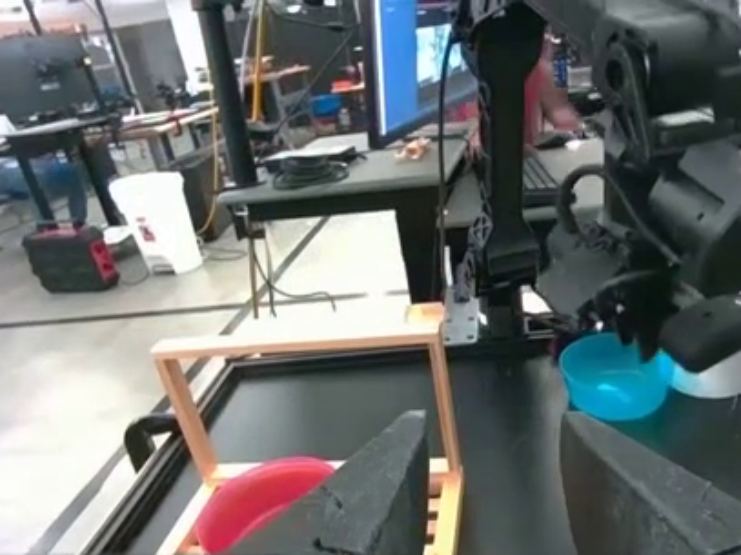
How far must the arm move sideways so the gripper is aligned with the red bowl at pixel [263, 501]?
16.0cm left.
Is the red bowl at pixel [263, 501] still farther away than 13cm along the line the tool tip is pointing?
Yes.
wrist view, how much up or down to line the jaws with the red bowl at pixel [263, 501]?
24.1cm down.
